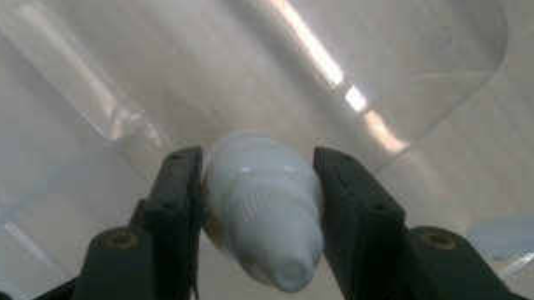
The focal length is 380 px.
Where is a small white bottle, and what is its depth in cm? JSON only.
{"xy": [262, 211], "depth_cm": 7.6}
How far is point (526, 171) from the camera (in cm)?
18.7
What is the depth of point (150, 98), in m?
0.180
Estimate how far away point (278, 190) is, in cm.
7.9
